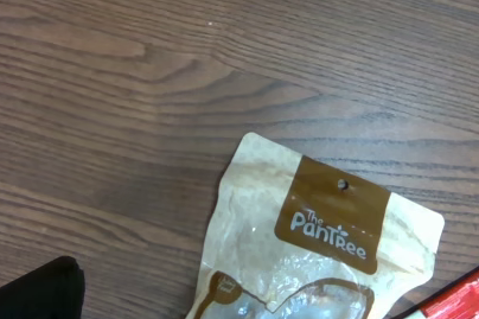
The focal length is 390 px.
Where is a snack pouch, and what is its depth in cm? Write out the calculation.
Position in the image: (321, 243)
Edges: (205, 242), (394, 302)
Size in the image = √((394 - 205)² + (302 - 242)²) = 198 px
Real size ≈ 13.4 cm
Distance from the camera = focal length · real size / size in the image = 390 · 13.4 / 198 = 26.4 cm
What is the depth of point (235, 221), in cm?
25.3
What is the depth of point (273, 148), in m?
0.278
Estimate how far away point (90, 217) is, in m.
0.272
